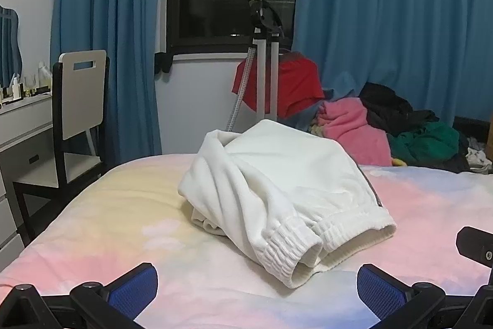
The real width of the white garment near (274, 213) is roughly 31 cm.
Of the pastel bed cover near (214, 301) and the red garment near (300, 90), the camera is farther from the red garment.
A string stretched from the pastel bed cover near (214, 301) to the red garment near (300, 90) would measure 124 cm.
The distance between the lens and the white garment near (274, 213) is 36 cm.
